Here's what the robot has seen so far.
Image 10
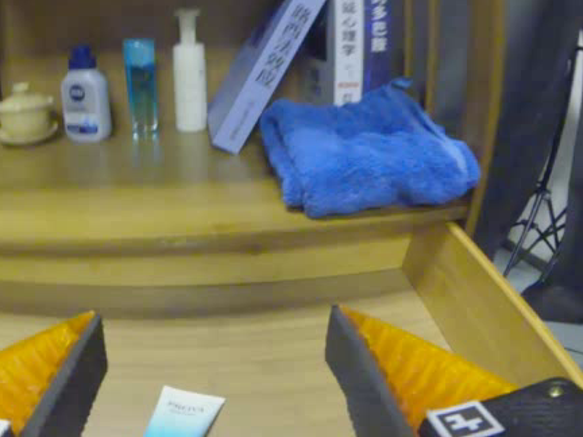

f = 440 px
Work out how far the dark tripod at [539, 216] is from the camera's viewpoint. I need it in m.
Roughly 1.214 meters.
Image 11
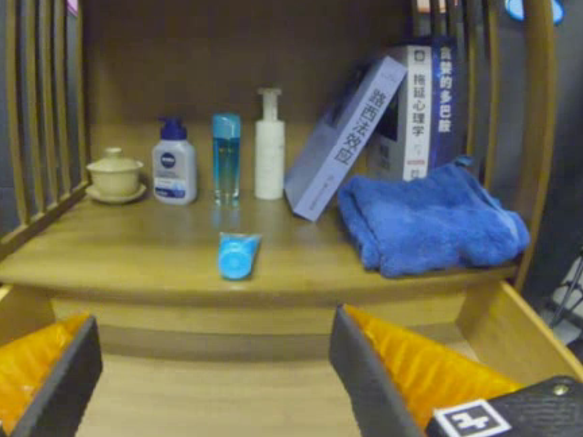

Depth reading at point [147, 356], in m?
Roughly 0.438 meters.
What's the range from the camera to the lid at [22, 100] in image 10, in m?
Roughly 0.460 meters.
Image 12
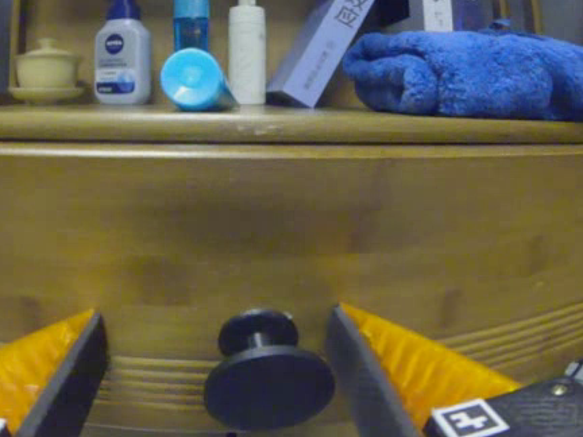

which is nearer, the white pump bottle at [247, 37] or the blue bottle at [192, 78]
The blue bottle.
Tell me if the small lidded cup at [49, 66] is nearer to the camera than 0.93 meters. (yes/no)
Yes.
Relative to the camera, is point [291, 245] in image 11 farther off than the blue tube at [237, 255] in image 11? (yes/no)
Yes.
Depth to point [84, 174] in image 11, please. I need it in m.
Roughly 0.618 meters.
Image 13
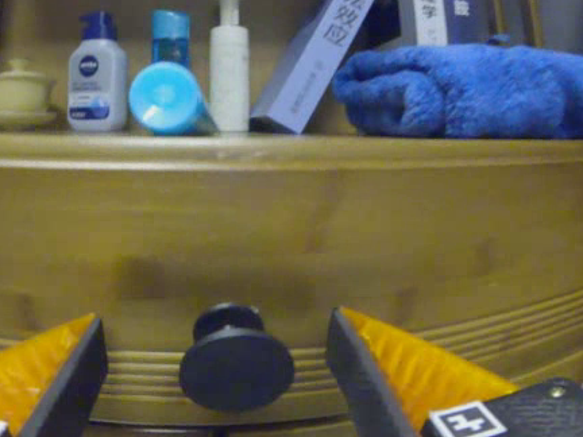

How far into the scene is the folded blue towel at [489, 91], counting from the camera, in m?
Roughly 0.190 meters.
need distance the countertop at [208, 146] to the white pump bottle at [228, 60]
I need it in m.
Roughly 0.319 meters.
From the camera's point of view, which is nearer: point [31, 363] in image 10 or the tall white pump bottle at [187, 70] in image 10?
Point [31, 363] in image 10.
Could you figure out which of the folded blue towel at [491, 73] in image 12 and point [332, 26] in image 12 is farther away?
Point [332, 26] in image 12.
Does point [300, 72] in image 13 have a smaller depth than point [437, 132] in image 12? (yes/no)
No.
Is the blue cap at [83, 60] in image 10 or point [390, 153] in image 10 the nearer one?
Point [390, 153] in image 10.
